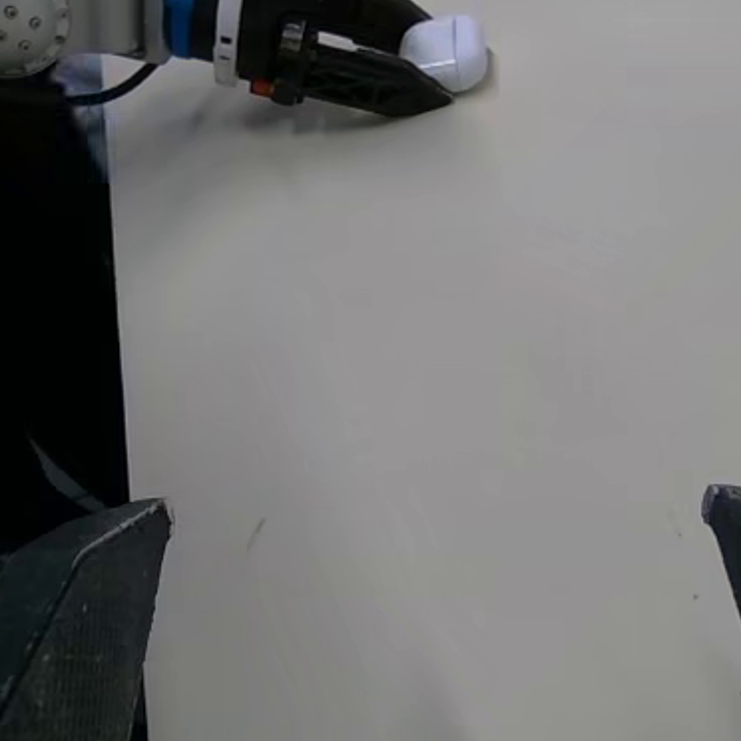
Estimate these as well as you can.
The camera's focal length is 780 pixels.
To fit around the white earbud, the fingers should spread 44 millimeters.
